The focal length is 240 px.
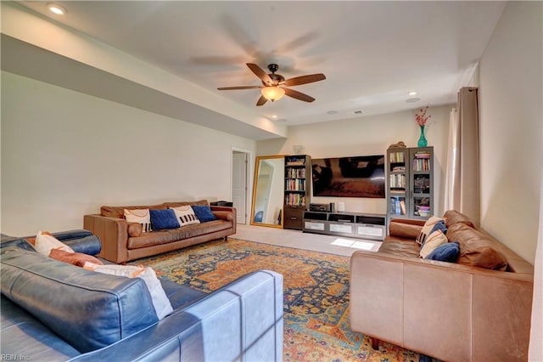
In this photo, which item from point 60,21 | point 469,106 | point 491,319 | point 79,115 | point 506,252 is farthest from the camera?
point 79,115

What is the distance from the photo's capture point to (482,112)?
2.68m

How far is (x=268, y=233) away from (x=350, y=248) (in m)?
1.96

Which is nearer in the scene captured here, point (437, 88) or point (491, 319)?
point (491, 319)

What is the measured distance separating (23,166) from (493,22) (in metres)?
5.36

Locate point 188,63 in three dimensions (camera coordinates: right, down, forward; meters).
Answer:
(-1.08, -1.54, 3.10)

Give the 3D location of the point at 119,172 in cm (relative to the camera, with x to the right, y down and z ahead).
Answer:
(-247, -13, 384)

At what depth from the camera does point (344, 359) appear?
151cm

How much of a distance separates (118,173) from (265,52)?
9.76 feet

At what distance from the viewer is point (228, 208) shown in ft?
15.5

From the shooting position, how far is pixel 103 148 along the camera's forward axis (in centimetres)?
364

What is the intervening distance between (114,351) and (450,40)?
363 centimetres

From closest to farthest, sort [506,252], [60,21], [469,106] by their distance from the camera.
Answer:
[506,252], [60,21], [469,106]

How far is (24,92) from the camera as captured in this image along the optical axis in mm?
2918

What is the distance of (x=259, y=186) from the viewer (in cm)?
666

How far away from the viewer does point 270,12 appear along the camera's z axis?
2.17 m

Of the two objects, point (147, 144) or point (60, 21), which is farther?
point (147, 144)

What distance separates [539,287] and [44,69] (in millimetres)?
4376

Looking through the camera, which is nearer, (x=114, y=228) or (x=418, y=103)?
(x=114, y=228)

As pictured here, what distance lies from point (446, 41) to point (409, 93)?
5.05ft

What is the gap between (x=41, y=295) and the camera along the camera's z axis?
83 centimetres

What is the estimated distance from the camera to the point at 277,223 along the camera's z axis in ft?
20.5

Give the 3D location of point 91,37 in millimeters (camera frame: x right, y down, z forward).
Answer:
(-1974, -1566, 2594)
